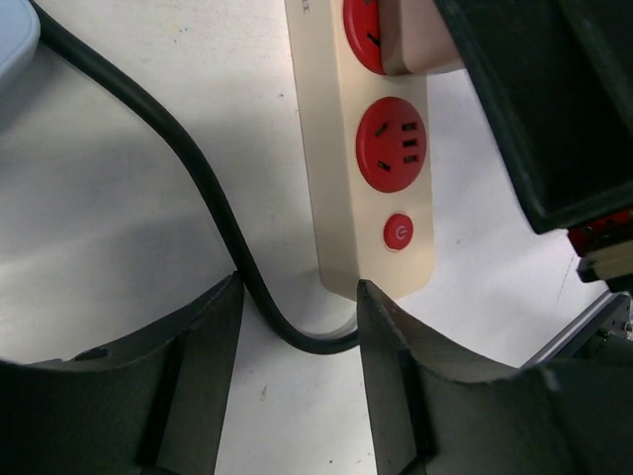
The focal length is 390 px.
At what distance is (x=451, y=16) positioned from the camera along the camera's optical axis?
97 mm

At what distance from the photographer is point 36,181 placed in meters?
0.112

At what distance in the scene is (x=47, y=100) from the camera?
0.110 m

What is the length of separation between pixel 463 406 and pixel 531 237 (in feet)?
0.948

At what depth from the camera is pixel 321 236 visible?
171 millimetres

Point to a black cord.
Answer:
(213,198)

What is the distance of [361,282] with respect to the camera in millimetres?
147

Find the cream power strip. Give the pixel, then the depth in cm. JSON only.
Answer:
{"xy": [326, 198], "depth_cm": 16.1}

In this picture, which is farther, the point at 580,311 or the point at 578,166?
the point at 580,311

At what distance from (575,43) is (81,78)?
5.15 inches

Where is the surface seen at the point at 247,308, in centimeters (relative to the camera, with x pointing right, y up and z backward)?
(-2.8, -2.8, -15.9)

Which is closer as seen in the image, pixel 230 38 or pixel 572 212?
pixel 572 212

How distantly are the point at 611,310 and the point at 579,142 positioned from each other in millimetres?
420

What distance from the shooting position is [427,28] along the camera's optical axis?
0.116m

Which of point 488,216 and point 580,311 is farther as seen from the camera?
point 580,311

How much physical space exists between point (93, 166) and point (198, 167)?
1.26 inches

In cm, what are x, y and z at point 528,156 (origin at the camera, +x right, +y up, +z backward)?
(5.0, 2.0, -9.1)

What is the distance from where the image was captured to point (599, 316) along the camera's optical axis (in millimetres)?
395

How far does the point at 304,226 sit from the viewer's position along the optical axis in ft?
0.556
